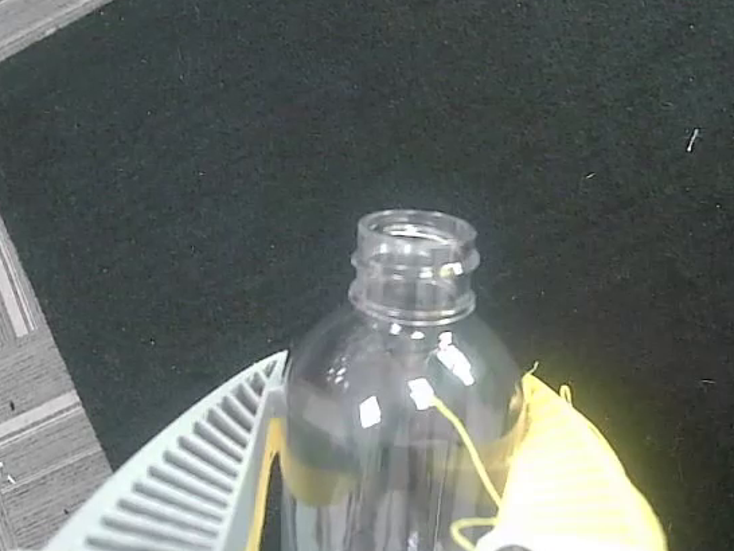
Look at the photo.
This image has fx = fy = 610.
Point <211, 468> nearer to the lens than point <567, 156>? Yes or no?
yes
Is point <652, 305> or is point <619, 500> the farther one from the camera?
point <652, 305>
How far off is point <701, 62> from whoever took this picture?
approx. 0.228 m
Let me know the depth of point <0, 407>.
approx. 0.994 m
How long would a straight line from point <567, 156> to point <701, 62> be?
approx. 0.059 m
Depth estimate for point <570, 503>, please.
approx. 0.090 m
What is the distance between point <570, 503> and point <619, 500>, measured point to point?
approx. 0.007 m
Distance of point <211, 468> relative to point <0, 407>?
approx. 1.079 m
